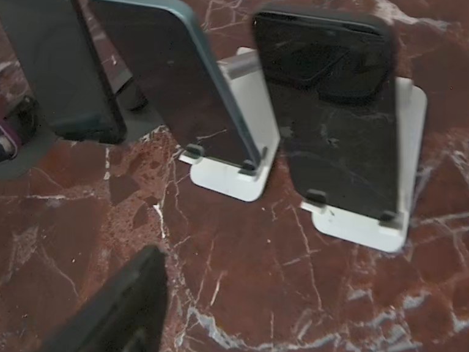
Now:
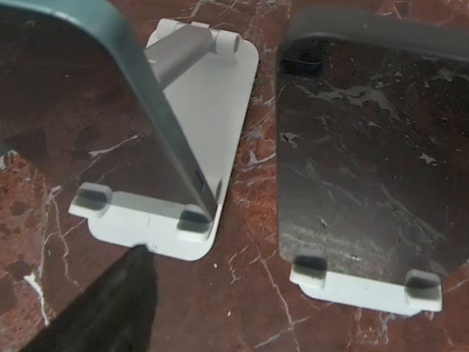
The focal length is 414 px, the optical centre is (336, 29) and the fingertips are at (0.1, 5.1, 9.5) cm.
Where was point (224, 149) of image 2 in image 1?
[272, 131]
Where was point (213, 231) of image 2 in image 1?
[260, 181]
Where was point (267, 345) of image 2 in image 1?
[291, 264]
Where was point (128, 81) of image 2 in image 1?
[203, 59]
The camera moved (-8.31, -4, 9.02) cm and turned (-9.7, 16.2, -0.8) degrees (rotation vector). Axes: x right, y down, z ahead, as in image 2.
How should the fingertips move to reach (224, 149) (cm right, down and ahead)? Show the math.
Same point in image 1: (272, 131)
Lens distortion: small
Corrected for the turn = (272, 131) rotated by (9.7, -16.2, 0.8) degrees = (146, 62)
Shift in y = 62 − 149 = -87 px
Pixels from centre = 62 − 29 = 33 px
Depth = (focal length × move down − pixels from centre × move ahead) / shift = (414 × (-4) − 33 × 9.02) / (-87) = (-1656 − 297.66) / (-87) = -1953.66 / (-87) = 22.5 cm
Right of the camera ≈ -6.1 cm
Down from the camera ≈ 6.1 cm
Offset = (right, down, depth) − fingertips = (-6.1, 6.1, 22.5) − (0.1, 5.1, 9.5) = (-6.2, 1.0, 13.0) cm
Between the fingers? no
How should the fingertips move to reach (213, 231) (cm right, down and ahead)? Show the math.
Same point in image 1: (260, 181)
Lens distortion: small
Corrected for the turn = (260, 181) rotated by (9.7, -16.2, 0.8) degrees = (134, 114)
Shift in y = 114 − 231 = -117 px
Pixels from centre = 114 − 29 = 85 px
Depth = (focal length × move down − pixels from centre × move ahead) / shift = (414 × (-4) − 85 × 9.02) / (-117) = (-1656 − 766.7) / (-117) = -2422.7 / (-117) = 20.7 cm
Right of the camera ≈ -6.2 cm
Down from the camera ≈ 9.4 cm
Offset = (right, down, depth) − fingertips = (-6.2, 9.4, 20.7) − (0.1, 5.1, 9.5) = (-6.3, 4.3, 11.2) cm
Between the fingers? no
